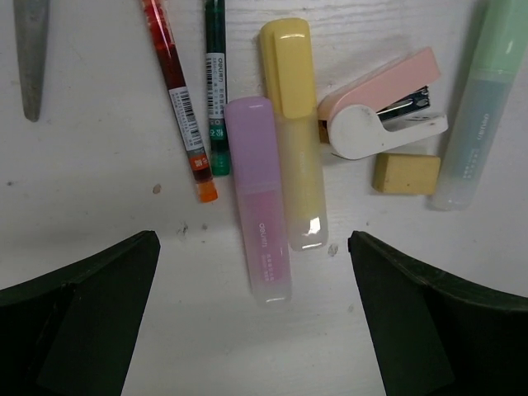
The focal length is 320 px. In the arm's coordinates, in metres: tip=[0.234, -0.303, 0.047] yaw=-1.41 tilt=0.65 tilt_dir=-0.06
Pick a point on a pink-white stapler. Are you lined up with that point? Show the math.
Pink-white stapler: at (379, 111)
Spot straight below the gripper: (248, 223)
Gap right in the picture: about 0.065 m
Gap up in the picture: about 0.056 m
Picture right, in the arm's axes = (cos(yaw), sin(yaw)) = (cos(-1.41), sin(-1.41)) = (0.160, -0.987)
Picture up, in the arm's axes = (-sin(yaw), cos(yaw)) = (0.987, 0.160)
Move = gap right * picture right + gap up * picture up = 0.065 * (0.160, -0.987) + 0.056 * (0.987, 0.160) = (0.066, -0.055) m
Goal = tip + move = (0.234, -0.303) + (0.066, -0.055) = (0.300, -0.358) m
Length of the move = sqrt(0.066^2 + (-0.055)^2) = 0.086 m
Lined up (within 0.02 m)? 0.086 >= 0.02, so no
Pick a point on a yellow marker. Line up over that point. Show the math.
Yellow marker: at (293, 132)
Spot straight below the gripper: (248, 223)
Gap right in the picture: about 0.023 m
Gap up in the picture: about 0.047 m
Picture right, in the arm's axes = (cos(yaw), sin(yaw)) = (cos(-1.41), sin(-1.41)) = (0.160, -0.987)
Picture up, in the arm's axes = (-sin(yaw), cos(yaw)) = (0.987, 0.160)
Move = gap right * picture right + gap up * picture up = 0.023 * (0.160, -0.987) + 0.047 * (0.987, 0.160) = (0.050, -0.015) m
Goal = tip + move = (0.234, -0.303) + (0.050, -0.015) = (0.284, -0.318) m
Length of the move = sqrt(0.050^2 + (-0.015)^2) = 0.052 m
Lined up already (within 0.02 m)? 0.052 >= 0.02, so no
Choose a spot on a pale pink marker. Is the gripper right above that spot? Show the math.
Pale pink marker: at (261, 198)
Spot straight below the gripper: (248, 223)
Gap right in the picture: about 0.006 m
Gap up in the picture: about 0.014 m
Picture right, in the arm's axes = (cos(yaw), sin(yaw)) = (cos(-1.41), sin(-1.41)) = (0.160, -0.987)
Picture up, in the arm's axes = (-sin(yaw), cos(yaw)) = (0.987, 0.160)
Move = gap right * picture right + gap up * picture up = 0.006 * (0.160, -0.987) + 0.014 * (0.987, 0.160) = (0.015, -0.004) m
Goal = tip + move = (0.234, -0.303) + (0.015, -0.004) = (0.249, -0.307) m
Length of the move = sqrt(0.015^2 + (-0.004)^2) = 0.016 m
Lined up (within 0.02 m)? 0.016 < 0.02, so yes
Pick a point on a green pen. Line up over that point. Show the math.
Green pen: at (215, 90)
Spot straight below the gripper: (248, 223)
Gap right in the picture: about -0.013 m
Gap up in the picture: about 0.067 m
Picture right, in the arm's axes = (cos(yaw), sin(yaw)) = (cos(-1.41), sin(-1.41)) = (0.160, -0.987)
Picture up, in the arm's axes = (-sin(yaw), cos(yaw)) = (0.987, 0.160)
Move = gap right * picture right + gap up * picture up = -0.013 * (0.160, -0.987) + 0.067 * (0.987, 0.160) = (0.064, 0.024) m
Goal = tip + move = (0.234, -0.303) + (0.064, 0.024) = (0.298, -0.279) m
Length of the move = sqrt(0.064^2 + 0.024^2) = 0.068 m
Lined up already (within 0.02 m)? 0.068 >= 0.02, so no
